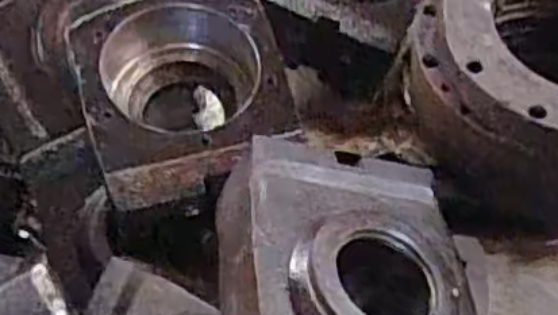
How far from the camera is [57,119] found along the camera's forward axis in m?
0.73

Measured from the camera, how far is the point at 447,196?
0.74 metres

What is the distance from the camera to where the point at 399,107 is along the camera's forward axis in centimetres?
86.6

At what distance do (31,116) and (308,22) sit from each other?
0.869 ft

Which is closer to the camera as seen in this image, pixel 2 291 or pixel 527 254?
pixel 2 291

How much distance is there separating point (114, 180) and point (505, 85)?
29.6 centimetres

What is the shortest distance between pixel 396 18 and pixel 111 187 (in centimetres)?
38.3

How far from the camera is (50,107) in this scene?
73.9 cm

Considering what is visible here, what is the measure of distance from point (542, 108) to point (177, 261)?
1.043 ft

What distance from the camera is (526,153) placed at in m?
0.63

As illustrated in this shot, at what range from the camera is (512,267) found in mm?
727

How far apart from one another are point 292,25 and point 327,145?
120mm

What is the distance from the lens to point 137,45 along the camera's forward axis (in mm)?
713

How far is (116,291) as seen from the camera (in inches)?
22.66

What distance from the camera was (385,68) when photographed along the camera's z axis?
32.43 inches

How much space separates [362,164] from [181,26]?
213 mm

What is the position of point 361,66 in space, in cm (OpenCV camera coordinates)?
(8.2, -9.0, 82.5)

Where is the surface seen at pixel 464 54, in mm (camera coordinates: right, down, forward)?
(145, -81, 641)

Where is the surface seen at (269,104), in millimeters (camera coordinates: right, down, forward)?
(-6, -40, 639)
